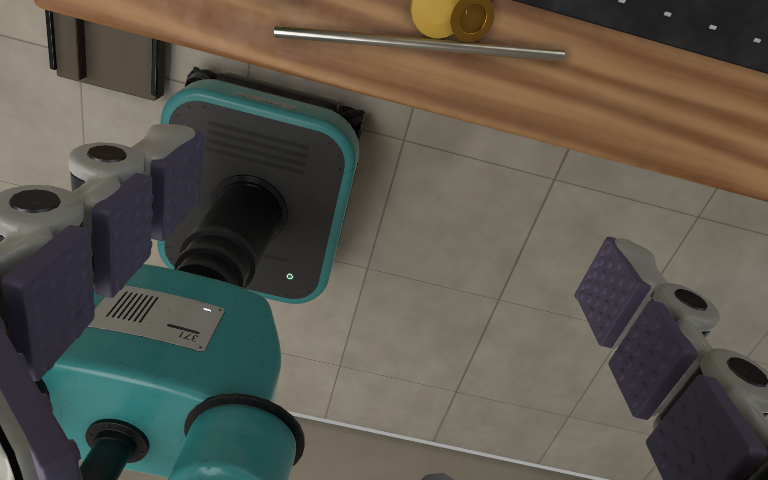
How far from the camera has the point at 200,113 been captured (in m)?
1.188

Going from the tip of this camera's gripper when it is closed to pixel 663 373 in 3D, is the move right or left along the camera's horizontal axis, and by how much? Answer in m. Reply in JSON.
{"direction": "right", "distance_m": 0.056}

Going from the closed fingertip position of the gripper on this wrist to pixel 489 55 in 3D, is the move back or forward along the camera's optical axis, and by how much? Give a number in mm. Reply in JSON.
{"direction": "forward", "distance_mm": 454}

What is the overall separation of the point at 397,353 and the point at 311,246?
0.676 metres

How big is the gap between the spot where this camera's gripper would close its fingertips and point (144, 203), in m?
0.068

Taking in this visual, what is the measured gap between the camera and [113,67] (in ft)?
4.343

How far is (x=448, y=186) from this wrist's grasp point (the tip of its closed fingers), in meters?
1.380

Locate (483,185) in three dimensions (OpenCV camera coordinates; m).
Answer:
(0.291, -0.159, 1.501)

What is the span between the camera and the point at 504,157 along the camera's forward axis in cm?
145.4

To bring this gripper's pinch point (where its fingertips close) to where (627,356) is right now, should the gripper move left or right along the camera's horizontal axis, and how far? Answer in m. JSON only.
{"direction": "right", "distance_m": 0.055}

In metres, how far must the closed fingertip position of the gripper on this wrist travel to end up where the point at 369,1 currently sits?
0.517

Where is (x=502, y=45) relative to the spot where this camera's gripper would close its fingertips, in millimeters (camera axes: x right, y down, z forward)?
(133, -221, 449)

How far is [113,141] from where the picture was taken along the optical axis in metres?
1.493

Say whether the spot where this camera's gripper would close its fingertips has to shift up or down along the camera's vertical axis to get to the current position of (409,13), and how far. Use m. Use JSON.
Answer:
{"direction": "up", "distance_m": 0.256}

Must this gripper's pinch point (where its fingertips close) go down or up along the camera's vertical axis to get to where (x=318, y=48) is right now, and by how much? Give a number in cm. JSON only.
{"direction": "up", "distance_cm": 22.5}

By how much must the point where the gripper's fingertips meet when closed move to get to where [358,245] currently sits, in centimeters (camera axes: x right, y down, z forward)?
(-8.6, 2.4, 147.9)

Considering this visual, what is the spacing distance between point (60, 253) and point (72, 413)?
78.1 centimetres

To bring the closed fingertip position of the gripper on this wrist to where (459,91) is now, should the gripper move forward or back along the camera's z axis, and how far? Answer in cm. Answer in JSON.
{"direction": "forward", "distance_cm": 48.8}

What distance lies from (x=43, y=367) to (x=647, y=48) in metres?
0.677

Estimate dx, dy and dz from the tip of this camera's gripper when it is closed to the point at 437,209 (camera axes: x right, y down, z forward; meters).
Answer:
(0.156, -0.086, 1.399)
